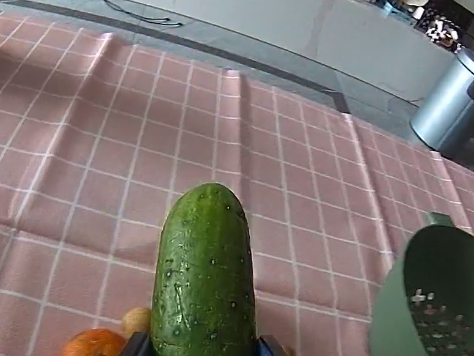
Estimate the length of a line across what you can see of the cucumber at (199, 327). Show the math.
Real span ≈ 3.3 cm
Edge pixels: (150, 329), (254, 326)
Span in pixels = √((254 − 150)² + (329 − 326)²) = 104 px
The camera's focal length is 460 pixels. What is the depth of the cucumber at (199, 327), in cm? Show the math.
Depth = focal length × real span ÷ span in pixels = 460 × 3.3 ÷ 104 = 14.6 cm
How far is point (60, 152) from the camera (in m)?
0.382
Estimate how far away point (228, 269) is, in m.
0.144
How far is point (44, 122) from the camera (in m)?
0.402
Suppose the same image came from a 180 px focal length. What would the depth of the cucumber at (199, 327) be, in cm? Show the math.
Depth = focal length × real span ÷ span in pixels = 180 × 3.3 ÷ 104 = 5.7 cm
